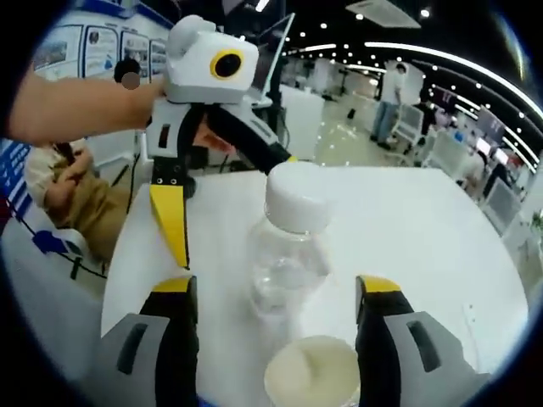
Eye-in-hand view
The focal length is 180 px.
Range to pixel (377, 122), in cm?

Close to 276.9cm.

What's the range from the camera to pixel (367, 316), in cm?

6.9cm from the camera.

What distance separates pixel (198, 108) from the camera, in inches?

The depth is 5.6in.

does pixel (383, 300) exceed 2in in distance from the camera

Yes

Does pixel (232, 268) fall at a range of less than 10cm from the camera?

No

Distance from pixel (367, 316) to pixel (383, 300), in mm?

Best guess: 13mm.

